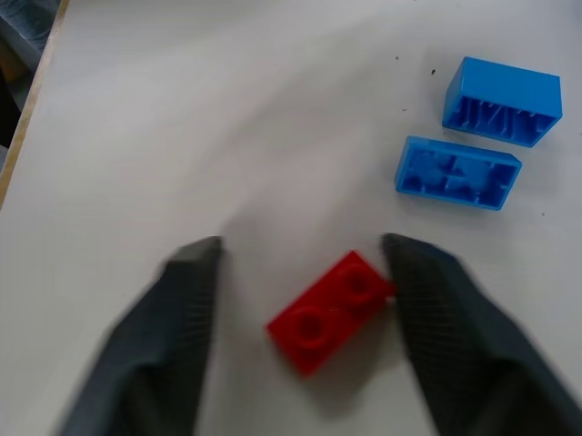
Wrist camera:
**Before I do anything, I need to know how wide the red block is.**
Roughly 0.6 inches.

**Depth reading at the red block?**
Roughly 3.5 inches.

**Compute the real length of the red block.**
Roughly 1.2 inches.

